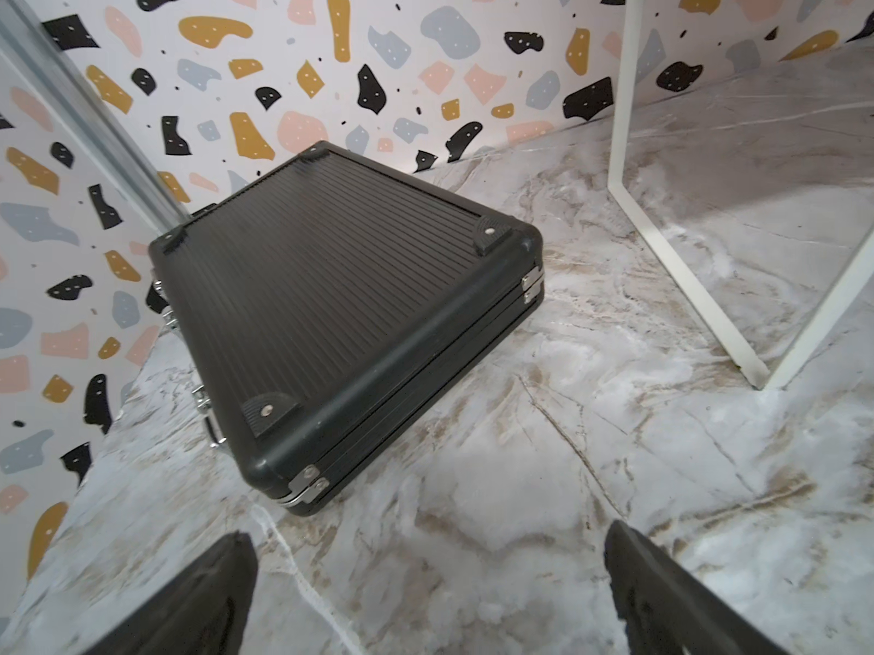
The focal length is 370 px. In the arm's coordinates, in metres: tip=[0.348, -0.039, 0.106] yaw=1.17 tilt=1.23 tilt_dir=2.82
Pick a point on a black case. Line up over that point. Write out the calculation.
Black case: at (337, 312)
Where the gripper would land: (479, 613)
Error right in the image ≈ -0.061 m
Error up in the image ≈ 0.128 m
Image right, in the arm's axes = (cos(yaw), sin(yaw)) = (cos(1.17), sin(1.17)) = (0.390, 0.921)
Image up, in the arm's axes = (-sin(yaw), cos(yaw)) = (-0.921, 0.390)
Move = error right · image right + error up · image up = -0.061 · (0.390, 0.921) + 0.128 · (-0.921, 0.390) = (-0.142, -0.006) m
New position = tip + move = (0.348, -0.039) + (-0.142, -0.006) = (0.206, -0.045) m
Distance to move = √((-0.142)² + (-0.006)²) = 0.142 m
Lined up already (within 0.02 m)? 0.142 ≥ 0.02, so no
